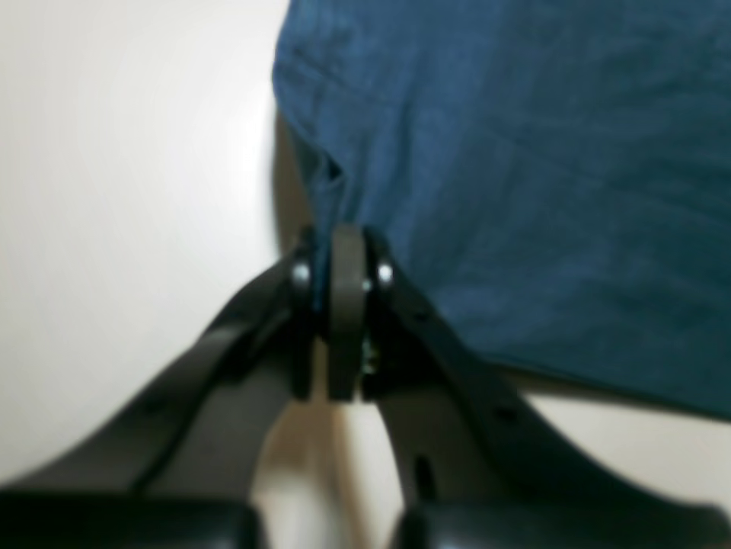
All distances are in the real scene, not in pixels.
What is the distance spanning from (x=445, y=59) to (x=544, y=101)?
0.04 m

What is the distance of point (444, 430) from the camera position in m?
0.07

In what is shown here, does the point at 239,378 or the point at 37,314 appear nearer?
the point at 239,378

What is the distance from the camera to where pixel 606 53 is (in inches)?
7.30

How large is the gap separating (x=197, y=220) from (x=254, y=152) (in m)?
0.04

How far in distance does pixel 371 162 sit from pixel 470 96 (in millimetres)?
55

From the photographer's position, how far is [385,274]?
9.9 cm

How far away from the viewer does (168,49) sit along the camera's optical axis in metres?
0.17

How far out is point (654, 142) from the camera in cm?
18.0

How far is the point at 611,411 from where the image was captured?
0.16 meters

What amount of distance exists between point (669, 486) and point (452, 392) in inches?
5.55

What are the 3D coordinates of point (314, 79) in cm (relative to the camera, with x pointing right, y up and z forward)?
(-1.9, 6.9, 14.6)

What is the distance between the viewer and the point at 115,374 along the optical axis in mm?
135

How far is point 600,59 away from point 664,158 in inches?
1.95

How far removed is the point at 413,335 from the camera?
8.2cm

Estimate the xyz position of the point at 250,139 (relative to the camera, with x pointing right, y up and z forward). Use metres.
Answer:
(-0.046, 0.054, 0.163)

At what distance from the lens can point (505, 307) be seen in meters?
0.15

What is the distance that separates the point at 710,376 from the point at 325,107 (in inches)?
6.80

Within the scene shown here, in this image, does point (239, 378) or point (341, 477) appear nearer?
point (239, 378)

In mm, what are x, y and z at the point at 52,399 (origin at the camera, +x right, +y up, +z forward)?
(-107, -43, 132)
